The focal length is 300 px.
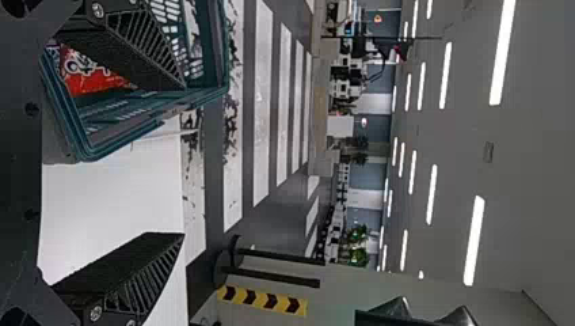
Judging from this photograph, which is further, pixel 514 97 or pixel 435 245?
pixel 435 245

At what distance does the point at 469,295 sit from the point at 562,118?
5.528ft

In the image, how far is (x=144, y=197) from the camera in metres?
0.54

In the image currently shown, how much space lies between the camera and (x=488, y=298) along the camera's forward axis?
2.59 m

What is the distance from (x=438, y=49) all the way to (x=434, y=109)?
1315mm

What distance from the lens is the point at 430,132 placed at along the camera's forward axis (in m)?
6.72

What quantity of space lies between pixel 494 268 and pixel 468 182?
4.396ft

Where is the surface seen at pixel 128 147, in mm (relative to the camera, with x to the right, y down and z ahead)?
(-267, -24, 491)

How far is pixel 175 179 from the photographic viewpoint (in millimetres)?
625

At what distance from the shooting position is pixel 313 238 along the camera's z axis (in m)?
8.72

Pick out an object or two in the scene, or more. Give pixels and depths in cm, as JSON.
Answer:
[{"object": "red bag", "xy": [88, 75], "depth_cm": 37.1}, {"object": "crate", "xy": [129, 125], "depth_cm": 29.7}]

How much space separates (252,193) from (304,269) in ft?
3.23

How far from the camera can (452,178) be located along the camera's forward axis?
4.92m

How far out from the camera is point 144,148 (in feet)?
1.73

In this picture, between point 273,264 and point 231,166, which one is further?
point 273,264

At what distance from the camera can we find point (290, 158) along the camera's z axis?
5.02 m

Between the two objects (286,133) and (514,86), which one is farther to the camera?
(286,133)

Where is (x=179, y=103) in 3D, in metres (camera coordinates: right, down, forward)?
(-0.139, -0.074, 0.378)
